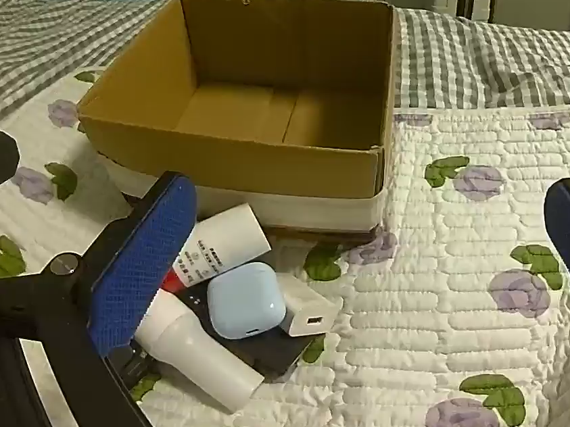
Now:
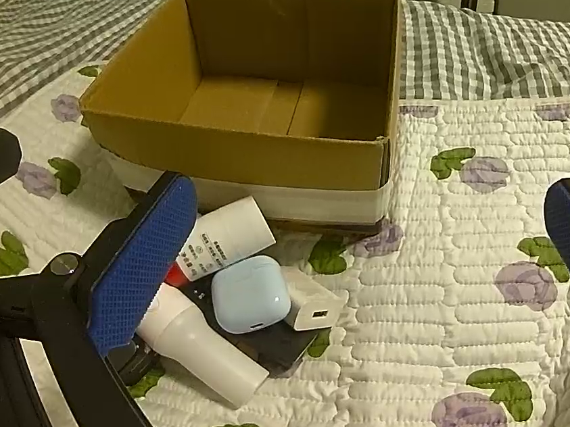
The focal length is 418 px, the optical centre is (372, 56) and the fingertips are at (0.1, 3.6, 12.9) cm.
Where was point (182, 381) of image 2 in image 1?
[178, 386]
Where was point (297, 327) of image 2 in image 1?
[292, 333]
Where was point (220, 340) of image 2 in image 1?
[216, 345]
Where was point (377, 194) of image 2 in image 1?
[372, 202]
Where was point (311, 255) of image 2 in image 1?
[306, 262]
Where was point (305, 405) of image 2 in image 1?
[301, 409]
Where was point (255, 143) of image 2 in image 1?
[251, 151]
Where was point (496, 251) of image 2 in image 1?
[489, 259]
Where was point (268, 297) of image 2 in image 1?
[264, 304]
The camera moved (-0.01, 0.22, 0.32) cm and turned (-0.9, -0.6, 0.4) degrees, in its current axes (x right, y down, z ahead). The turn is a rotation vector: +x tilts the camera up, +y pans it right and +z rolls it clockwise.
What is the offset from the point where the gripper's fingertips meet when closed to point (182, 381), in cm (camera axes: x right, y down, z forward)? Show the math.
Same point in image 1: (178, 386)
Lens distortion: too large to triangulate
Estimated depth ≈ 17.8 cm
Right of the camera ≈ -11.7 cm
Down from the camera ≈ 20.1 cm
Offset = (right, down, depth) - fingertips = (-11.7, 20.1, 17.8) - (0.1, 3.6, 12.9) = (-11.8, 16.5, 4.9) cm
Would the fingertips close on that exact spot? no
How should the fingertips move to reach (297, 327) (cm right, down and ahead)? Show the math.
Same point in image 1: (292, 333)
Lens distortion: too large to triangulate
Estimated depth ≈ 21.6 cm
Right of the camera ≈ -4.6 cm
Down from the camera ≈ 16.8 cm
Offset = (right, down, depth) - fingertips = (-4.6, 16.8, 21.6) - (0.1, 3.6, 12.9) = (-4.7, 13.2, 8.7) cm
Would the fingertips close on that exact spot? no
